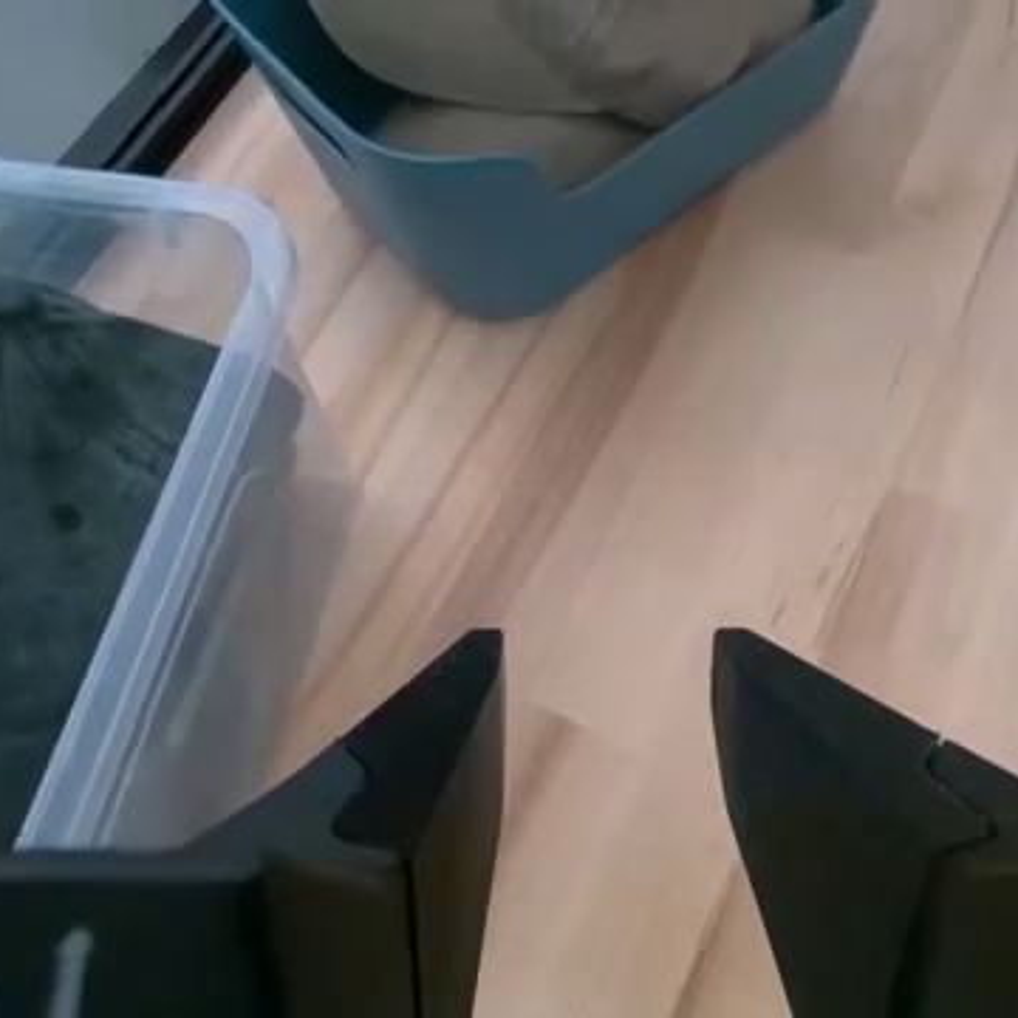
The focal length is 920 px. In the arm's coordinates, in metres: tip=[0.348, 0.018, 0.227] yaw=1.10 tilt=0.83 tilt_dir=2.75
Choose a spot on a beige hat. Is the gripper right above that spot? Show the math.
Beige hat: at (626, 57)
Spot straight below the gripper: (620, 880)
Offset right in the image ≈ 0.015 m
Offset up in the image ≈ 0.266 m
Image right, in the arm's axes = (cos(yaw), sin(yaw)) = (cos(1.10), sin(1.10)) = (0.454, 0.891)
Image up, in the arm's axes = (-sin(yaw), cos(yaw)) = (-0.891, 0.454)
Move = offset right * image right + offset up * image up = 0.015 * (0.454, 0.891) + 0.266 * (-0.891, 0.454) = (-0.230, 0.134) m
Goal = tip + move = (0.348, 0.018) + (-0.230, 0.134) = (0.118, 0.152) m
Distance to move = sqrt((-0.230)^2 + 0.134^2) = 0.266 m
Lined up (within 0.02 m)? 0.266 >= 0.02, so no
